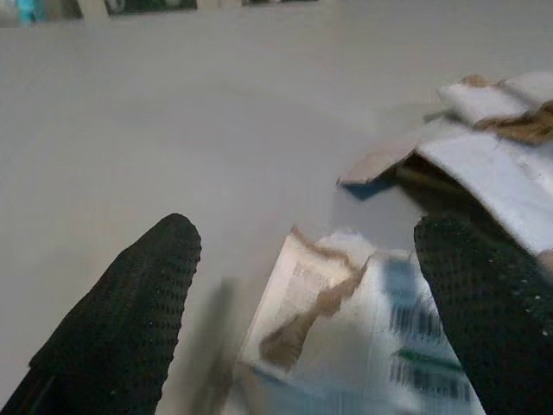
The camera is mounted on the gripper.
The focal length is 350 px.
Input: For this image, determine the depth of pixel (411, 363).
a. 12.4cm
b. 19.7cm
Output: a. 12.4cm
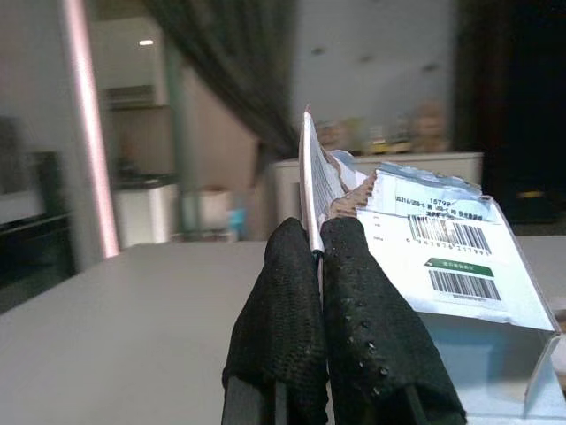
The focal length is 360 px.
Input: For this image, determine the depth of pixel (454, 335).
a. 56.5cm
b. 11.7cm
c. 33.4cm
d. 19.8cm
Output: b. 11.7cm
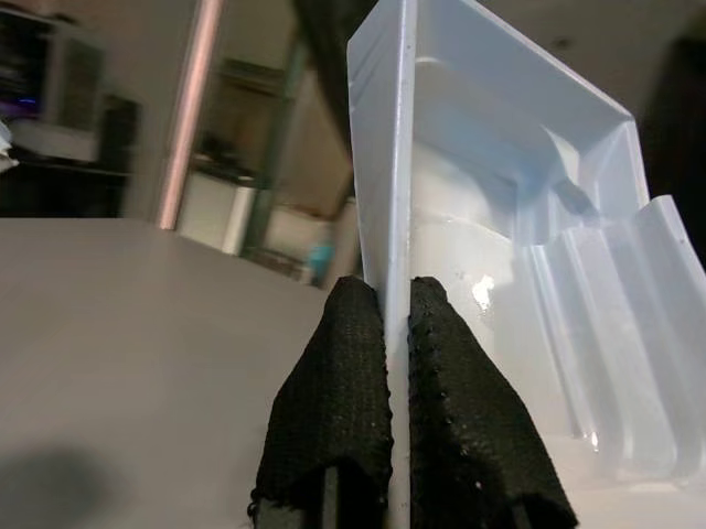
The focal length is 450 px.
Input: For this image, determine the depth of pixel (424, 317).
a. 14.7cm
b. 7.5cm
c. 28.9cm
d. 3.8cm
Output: b. 7.5cm
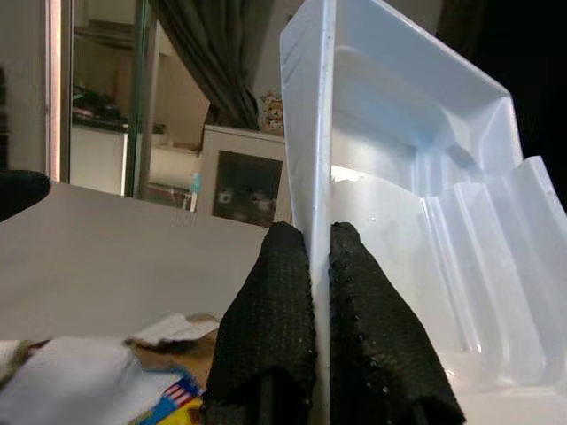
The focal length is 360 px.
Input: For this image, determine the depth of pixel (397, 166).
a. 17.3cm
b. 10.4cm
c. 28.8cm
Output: a. 17.3cm
